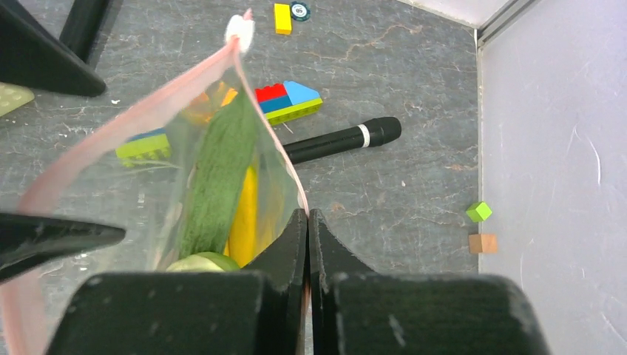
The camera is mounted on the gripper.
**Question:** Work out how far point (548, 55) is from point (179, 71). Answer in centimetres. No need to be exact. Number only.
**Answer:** 60

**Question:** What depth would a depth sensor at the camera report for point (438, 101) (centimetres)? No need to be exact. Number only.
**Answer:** 59

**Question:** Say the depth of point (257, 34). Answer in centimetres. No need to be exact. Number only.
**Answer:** 53

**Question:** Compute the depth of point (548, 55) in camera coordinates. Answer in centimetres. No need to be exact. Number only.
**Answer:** 54

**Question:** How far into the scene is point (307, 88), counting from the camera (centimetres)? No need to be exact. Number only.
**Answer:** 49

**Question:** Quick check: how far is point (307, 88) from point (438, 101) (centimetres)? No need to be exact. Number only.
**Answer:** 26

